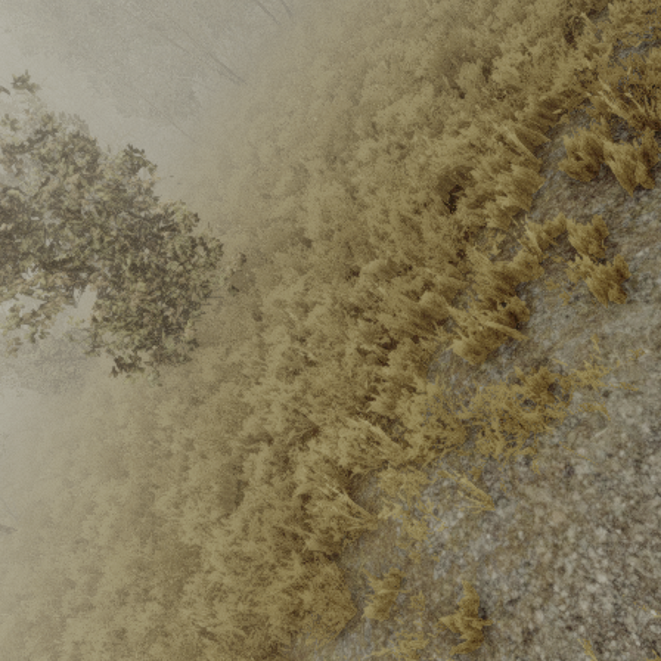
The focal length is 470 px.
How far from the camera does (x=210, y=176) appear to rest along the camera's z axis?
14.9 metres

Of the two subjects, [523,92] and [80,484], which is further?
[80,484]

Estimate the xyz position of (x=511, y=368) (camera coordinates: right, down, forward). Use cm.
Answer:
(144, 29, 376)

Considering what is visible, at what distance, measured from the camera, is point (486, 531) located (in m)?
3.32

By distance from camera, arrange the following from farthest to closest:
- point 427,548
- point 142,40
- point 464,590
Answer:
1. point 142,40
2. point 427,548
3. point 464,590

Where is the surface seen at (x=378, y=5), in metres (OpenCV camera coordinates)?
(1.18, -7.95, 11.10)

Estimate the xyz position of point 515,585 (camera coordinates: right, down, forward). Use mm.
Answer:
(1160, 1580, 3021)

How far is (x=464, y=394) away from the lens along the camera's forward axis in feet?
13.1

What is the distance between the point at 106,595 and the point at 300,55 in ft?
44.9

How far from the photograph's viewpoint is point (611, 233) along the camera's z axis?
142 inches

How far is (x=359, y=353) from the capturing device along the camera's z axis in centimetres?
541

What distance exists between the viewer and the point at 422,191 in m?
5.58

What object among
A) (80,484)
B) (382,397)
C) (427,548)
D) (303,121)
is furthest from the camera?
(303,121)

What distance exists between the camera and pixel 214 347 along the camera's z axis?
8.37 metres

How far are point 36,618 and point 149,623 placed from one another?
13.7 feet

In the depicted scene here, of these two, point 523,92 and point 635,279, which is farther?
point 523,92

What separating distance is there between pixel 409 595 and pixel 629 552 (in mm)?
1561

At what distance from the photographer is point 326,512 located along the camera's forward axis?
165 inches

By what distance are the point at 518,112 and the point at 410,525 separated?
414 cm

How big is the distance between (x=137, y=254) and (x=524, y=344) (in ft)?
19.7

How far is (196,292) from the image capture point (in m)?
7.66

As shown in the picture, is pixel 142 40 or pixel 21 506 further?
pixel 142 40

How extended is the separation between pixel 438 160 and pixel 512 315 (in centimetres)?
235
